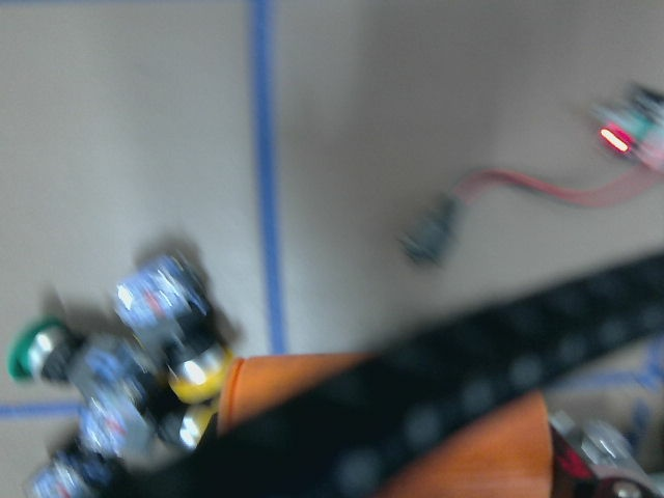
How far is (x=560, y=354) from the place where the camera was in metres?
0.101

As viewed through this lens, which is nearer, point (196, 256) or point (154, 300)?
point (154, 300)

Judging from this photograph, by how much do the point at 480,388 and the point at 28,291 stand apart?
262 millimetres

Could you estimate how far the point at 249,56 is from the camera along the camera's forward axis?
0.768 ft

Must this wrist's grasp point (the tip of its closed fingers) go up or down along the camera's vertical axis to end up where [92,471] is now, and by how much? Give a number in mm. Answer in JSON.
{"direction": "down", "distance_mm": 82}

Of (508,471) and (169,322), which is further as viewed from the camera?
(169,322)

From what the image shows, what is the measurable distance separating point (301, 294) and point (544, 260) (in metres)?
0.143

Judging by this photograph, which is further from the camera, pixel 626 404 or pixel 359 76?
pixel 626 404

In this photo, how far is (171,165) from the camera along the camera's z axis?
25.2 centimetres

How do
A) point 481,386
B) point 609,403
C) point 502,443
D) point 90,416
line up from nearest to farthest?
point 502,443 < point 481,386 < point 90,416 < point 609,403

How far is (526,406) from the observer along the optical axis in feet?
0.389

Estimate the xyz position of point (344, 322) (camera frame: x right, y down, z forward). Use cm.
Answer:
(0.6, 4.3, 29.0)

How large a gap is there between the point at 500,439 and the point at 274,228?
0.187 metres

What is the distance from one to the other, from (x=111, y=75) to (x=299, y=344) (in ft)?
0.586

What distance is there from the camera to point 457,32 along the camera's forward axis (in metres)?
0.234

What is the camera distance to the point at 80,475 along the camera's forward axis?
0.972 feet

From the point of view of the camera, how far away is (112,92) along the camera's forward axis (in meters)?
0.237

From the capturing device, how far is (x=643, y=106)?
9.61 inches

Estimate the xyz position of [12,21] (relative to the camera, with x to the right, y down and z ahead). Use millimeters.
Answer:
(-150, -107, 223)

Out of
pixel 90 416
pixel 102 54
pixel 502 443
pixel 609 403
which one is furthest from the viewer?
pixel 609 403

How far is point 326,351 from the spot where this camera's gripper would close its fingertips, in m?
0.138

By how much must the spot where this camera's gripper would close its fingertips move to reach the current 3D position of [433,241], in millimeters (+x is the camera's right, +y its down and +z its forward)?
(39, -63, 92)

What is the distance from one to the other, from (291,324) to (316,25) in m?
0.164

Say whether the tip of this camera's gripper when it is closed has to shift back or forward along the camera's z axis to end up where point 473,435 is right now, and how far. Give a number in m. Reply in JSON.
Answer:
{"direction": "back", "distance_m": 0.055}

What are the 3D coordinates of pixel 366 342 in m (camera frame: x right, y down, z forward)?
(0.020, 0.057, 0.296)

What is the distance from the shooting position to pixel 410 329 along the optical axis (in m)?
0.294

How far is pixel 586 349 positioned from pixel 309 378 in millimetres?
101
